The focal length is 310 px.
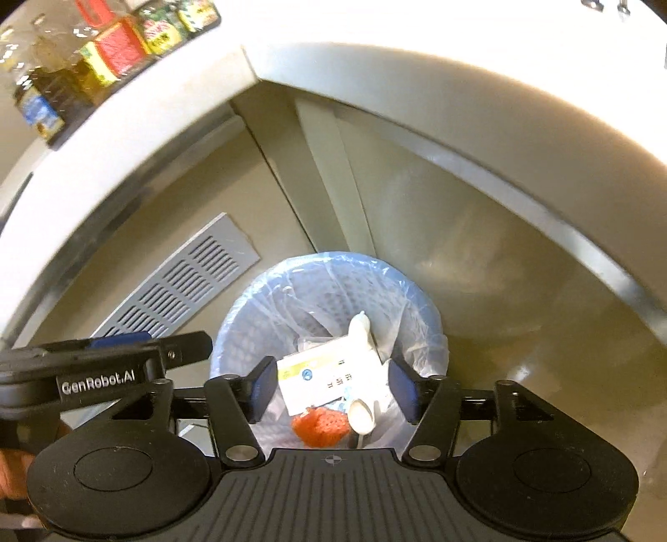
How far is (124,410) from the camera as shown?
6.7 cm

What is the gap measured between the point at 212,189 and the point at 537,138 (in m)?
0.258

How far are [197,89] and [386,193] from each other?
0.161 m

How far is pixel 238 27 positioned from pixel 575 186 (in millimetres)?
254

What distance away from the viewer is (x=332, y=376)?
0.383 meters

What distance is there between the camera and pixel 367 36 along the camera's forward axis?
95 mm

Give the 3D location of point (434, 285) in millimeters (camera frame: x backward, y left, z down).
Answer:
(-261, -89, -3)

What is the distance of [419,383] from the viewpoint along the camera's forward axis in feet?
0.320

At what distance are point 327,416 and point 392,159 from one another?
0.932ft

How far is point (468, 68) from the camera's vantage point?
0.068 meters

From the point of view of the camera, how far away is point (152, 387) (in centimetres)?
7.9

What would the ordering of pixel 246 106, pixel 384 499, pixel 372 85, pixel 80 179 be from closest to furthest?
1. pixel 384 499
2. pixel 372 85
3. pixel 80 179
4. pixel 246 106

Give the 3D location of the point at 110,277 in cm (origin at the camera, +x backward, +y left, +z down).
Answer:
(-24.2, 20.8, -1.1)

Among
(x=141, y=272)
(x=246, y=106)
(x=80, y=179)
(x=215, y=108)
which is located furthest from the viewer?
(x=141, y=272)

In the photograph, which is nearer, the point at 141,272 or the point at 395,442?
the point at 395,442

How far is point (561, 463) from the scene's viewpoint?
0.144 ft

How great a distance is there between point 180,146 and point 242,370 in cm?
25.2

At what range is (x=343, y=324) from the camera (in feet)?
1.397

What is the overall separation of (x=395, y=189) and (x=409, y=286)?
117 mm

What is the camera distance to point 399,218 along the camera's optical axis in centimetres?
23.5

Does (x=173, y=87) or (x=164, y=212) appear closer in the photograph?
(x=173, y=87)

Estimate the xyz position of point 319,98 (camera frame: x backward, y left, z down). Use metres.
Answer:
(-0.199, 0.009, -0.140)

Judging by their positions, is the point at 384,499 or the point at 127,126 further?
the point at 127,126
